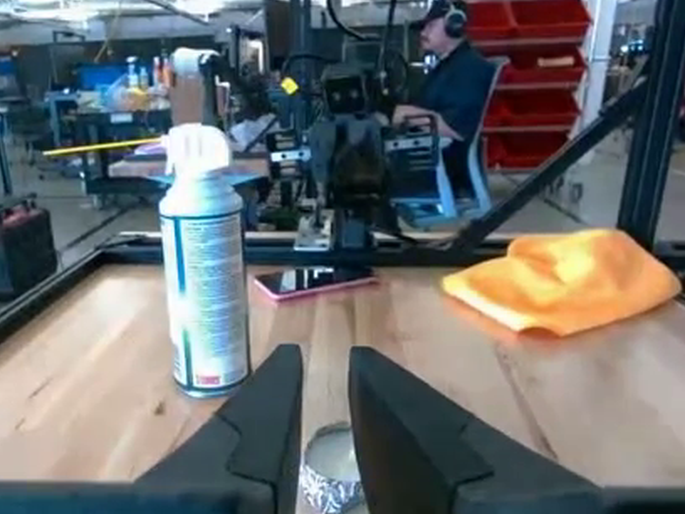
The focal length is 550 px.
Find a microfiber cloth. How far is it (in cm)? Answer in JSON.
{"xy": [573, 281], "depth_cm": 58.1}
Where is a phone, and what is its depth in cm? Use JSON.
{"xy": [299, 281], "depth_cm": 70.6}
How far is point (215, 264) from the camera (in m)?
0.416
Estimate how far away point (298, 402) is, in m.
0.080
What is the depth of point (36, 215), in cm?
299.1
